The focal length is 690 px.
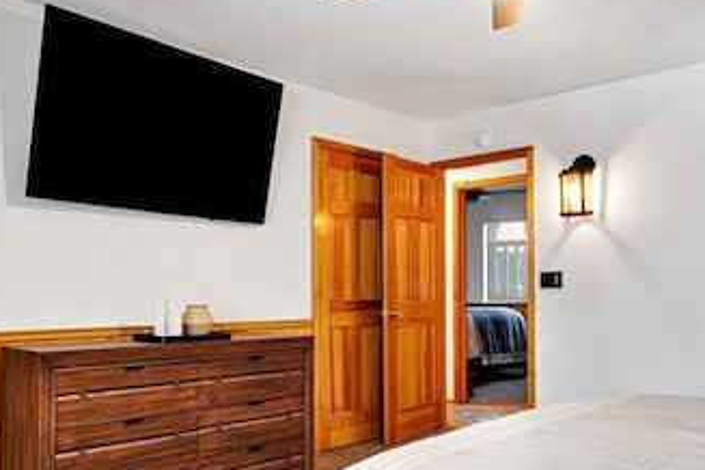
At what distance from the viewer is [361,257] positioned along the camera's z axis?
506 cm

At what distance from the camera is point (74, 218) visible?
325cm

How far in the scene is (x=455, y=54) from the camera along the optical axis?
3955mm

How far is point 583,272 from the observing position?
458 cm

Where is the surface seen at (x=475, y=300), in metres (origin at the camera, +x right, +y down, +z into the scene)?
(1.67, 0.92, 9.63)

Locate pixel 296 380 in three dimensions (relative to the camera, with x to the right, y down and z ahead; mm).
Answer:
(-306, 779, 3611)

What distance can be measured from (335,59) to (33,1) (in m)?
1.63

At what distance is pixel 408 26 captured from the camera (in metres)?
3.52

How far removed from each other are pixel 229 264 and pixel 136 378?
1.20 metres

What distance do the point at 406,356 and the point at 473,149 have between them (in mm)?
1622

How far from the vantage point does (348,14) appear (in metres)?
3.34

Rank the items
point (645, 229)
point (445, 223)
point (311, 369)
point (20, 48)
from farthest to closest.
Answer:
point (445, 223) → point (645, 229) → point (311, 369) → point (20, 48)

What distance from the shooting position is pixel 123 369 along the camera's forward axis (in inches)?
112

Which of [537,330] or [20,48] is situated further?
[537,330]

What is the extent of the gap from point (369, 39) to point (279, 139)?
959mm

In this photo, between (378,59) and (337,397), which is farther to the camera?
(337,397)

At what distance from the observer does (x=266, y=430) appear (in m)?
3.44

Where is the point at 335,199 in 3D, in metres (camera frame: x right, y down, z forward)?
(-0.13, -0.25, 4.85)

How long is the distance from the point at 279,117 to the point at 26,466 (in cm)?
246

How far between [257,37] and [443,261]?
8.50 feet

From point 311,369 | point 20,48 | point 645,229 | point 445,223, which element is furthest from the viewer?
point 445,223

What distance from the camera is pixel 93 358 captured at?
272 centimetres

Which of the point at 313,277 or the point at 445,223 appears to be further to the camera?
the point at 445,223
